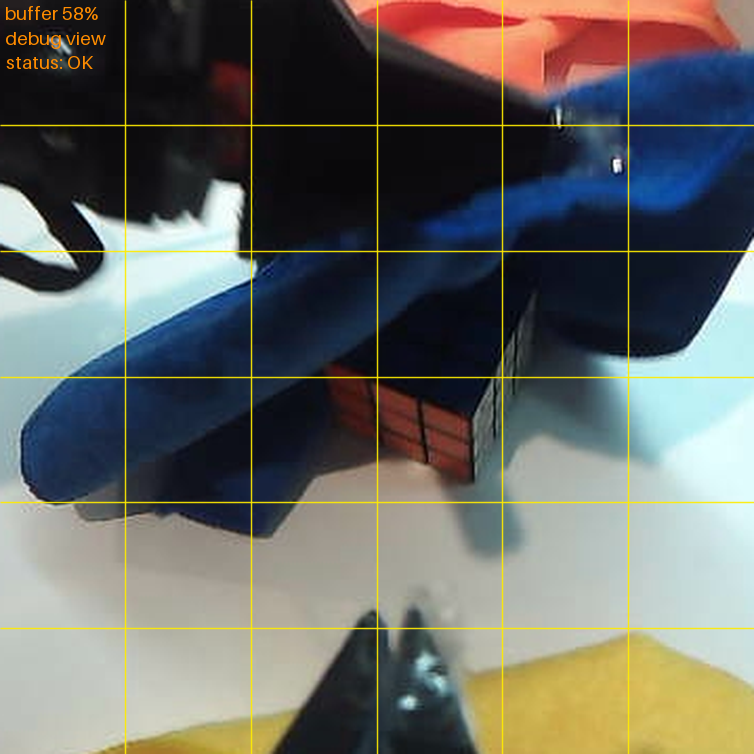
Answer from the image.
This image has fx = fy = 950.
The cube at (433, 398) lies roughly 218 mm from the fingertips.
